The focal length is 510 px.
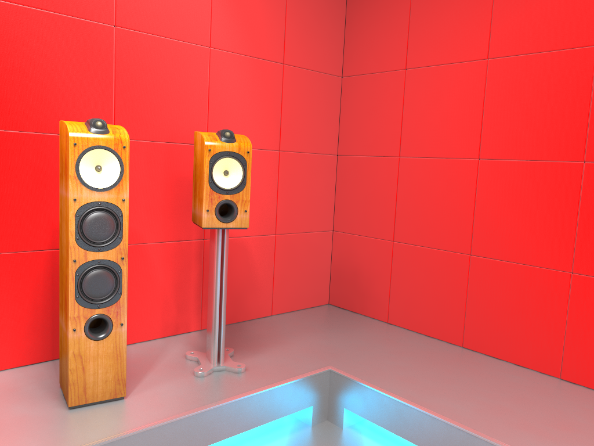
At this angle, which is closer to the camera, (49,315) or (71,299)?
(71,299)

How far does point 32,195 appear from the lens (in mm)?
2165

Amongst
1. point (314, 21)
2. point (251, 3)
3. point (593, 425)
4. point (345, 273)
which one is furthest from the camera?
point (345, 273)

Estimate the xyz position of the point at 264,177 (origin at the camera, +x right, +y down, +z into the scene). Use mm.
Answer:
(-187, -265, 2988)

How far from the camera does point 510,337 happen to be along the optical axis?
101 inches

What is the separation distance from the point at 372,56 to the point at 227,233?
5.18 feet

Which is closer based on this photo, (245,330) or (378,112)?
(245,330)

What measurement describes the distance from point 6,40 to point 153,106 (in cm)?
66

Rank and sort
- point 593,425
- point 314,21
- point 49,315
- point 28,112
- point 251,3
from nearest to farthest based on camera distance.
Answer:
point 593,425, point 28,112, point 49,315, point 251,3, point 314,21

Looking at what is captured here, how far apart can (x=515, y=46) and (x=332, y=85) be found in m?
1.14

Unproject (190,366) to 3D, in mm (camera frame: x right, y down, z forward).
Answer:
(-478, 645, 2310)

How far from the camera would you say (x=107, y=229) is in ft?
6.06

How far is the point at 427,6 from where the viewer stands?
283 cm

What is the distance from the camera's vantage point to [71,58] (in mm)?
2206

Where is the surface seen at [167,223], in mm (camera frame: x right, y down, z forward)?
(-656, 4, 2603)

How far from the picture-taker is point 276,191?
306 cm

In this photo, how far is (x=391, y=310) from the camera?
10.1 ft

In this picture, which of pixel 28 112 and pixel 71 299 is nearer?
pixel 71 299

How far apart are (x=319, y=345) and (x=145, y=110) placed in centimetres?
146

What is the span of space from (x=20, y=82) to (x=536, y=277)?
243cm

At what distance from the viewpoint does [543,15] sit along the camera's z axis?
2.38 meters

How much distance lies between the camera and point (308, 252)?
330 centimetres

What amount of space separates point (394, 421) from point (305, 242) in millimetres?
1394
